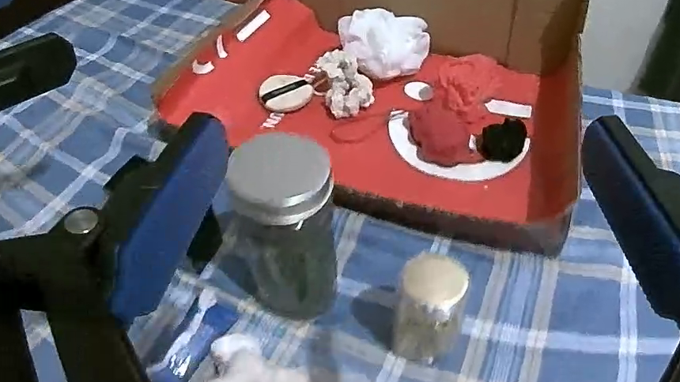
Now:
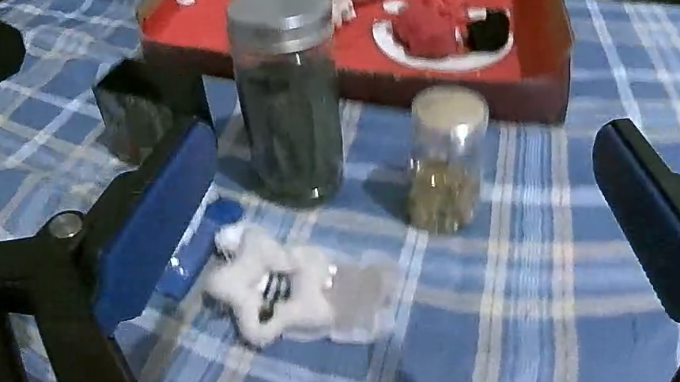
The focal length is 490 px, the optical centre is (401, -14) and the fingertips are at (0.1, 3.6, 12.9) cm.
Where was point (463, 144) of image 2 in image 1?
[446, 313]
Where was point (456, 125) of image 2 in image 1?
[440, 301]
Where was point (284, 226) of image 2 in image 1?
[275, 336]
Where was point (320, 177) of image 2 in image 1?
[311, 302]
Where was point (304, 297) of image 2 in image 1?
out of view
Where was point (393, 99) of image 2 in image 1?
[395, 217]
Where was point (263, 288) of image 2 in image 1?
out of view
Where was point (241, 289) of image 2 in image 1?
out of view
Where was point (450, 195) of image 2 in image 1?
[428, 342]
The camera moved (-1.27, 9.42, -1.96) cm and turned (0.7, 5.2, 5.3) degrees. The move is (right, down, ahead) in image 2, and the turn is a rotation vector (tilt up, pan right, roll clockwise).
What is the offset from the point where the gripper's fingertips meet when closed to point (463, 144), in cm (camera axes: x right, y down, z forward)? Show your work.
Match in image 1: (446, 313)
Lens distortion: too large to triangulate
Estimated depth ≈ 23.2 cm
Right of the camera ≈ 3.1 cm
Down from the camera ≈ 7.9 cm
Offset = (right, down, depth) - fingertips = (3.1, 7.9, 23.2) - (0.1, 3.6, 12.9) = (3.0, 4.3, 10.3) cm
Between the fingers? no
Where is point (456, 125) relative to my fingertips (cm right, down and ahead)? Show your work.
Match in image 1: (440, 301)
Lens distortion: too large to triangulate
Estimated depth ≈ 23.2 cm
Right of the camera ≈ 2.7 cm
Down from the camera ≈ 6.8 cm
Offset = (right, down, depth) - fingertips = (2.7, 6.8, 23.2) - (0.1, 3.6, 12.9) = (2.6, 3.2, 10.3) cm
Between the fingers? no
